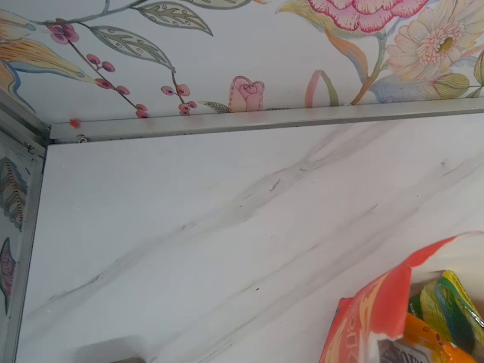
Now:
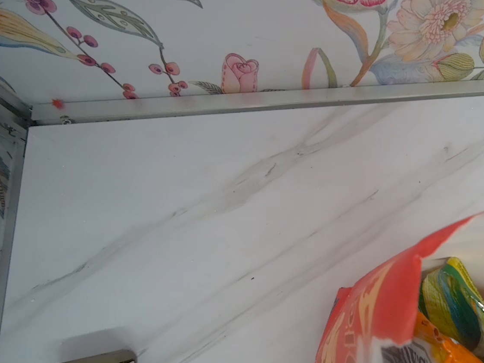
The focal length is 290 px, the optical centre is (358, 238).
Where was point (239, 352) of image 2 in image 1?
[244, 360]
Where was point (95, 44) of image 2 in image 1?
[112, 69]
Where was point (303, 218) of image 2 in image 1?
[306, 231]
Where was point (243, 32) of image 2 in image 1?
[250, 57]
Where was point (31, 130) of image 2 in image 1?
[49, 148]
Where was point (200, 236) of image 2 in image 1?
[207, 248]
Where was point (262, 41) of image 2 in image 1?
[268, 64]
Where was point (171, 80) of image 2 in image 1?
[181, 100]
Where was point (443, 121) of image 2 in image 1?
[440, 137]
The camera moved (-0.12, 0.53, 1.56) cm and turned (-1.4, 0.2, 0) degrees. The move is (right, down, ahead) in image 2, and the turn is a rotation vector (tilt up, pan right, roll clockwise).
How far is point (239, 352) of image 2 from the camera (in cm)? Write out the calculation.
Same point in image 1: (244, 360)
Lens distortion: small, but non-square pixels can throw off triangulation
Estimated depth ≈ 29.8 cm
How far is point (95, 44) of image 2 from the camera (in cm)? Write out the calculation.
Same point in image 1: (112, 69)
Lens distortion: small, but non-square pixels can throw off triangulation
Estimated depth ≈ 31.1 cm
